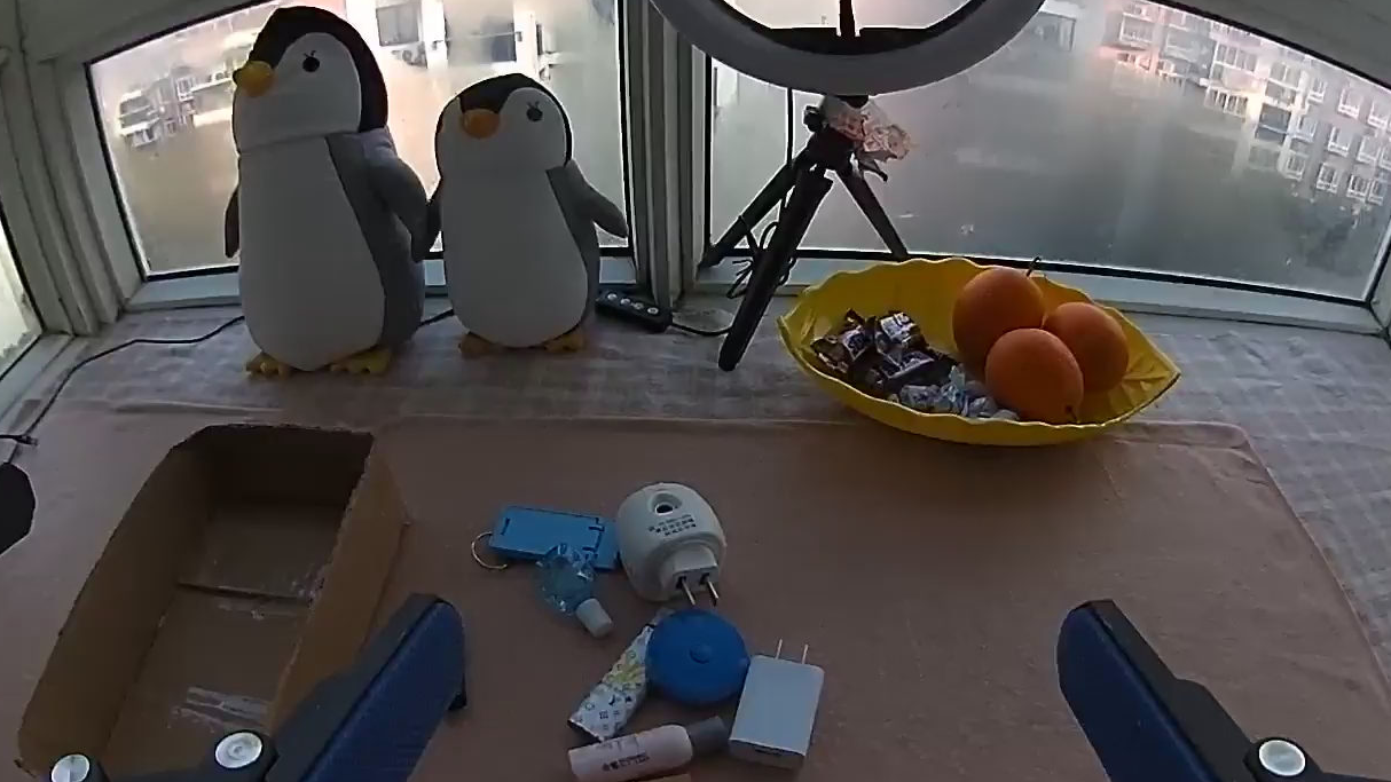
What's the actual width across the white charger at <669, 534>? Report lengths in cm. Tell me briefly.
Answer: Something like 5.3 centimeters.
Depth-wise, the small white bottle at <637, 756> or the tripod at <802, 182>: which comes first? Answer in a sentence.
Answer: That would be the small white bottle.
The yellow bowl at <924, 286> vs the white charger at <669, 534>, which is nearer the lens? Answer in a sentence.
Answer: The white charger is closest.
What is the true 3D distance from the small white bottle at <637, 756> to the white charger at <669, 534>? Report lengths in cm. Tell me briefly.
Answer: Best guess: 10.8 centimeters.
